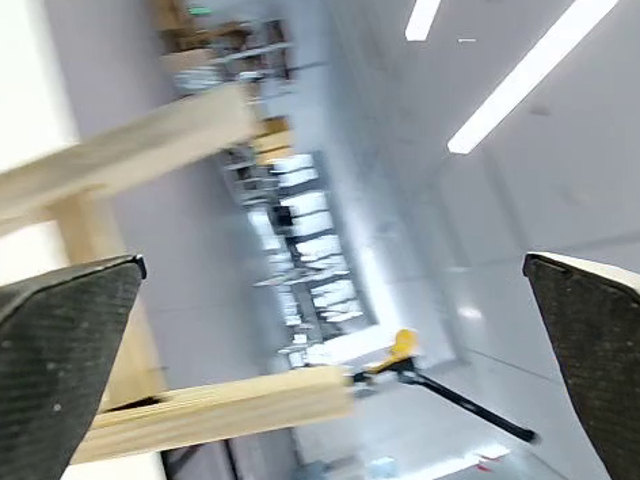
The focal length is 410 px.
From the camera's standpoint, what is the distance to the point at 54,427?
0.220ft

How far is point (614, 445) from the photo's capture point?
6.7cm

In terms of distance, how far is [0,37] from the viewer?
42.3 centimetres

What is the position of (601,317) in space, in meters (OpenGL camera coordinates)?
(0.048, -0.013, -0.069)

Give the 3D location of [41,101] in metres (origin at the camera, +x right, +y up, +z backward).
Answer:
(-0.309, 0.154, -0.463)

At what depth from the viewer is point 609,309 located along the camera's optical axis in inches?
2.66

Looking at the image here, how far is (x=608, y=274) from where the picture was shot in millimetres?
70

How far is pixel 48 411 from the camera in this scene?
0.065 metres

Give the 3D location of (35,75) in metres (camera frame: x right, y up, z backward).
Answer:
(-0.318, 0.185, -0.467)

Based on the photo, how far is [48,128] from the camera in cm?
45.8

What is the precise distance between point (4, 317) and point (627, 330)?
92 mm

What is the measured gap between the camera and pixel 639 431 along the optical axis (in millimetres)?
61

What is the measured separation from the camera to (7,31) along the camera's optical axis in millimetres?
438
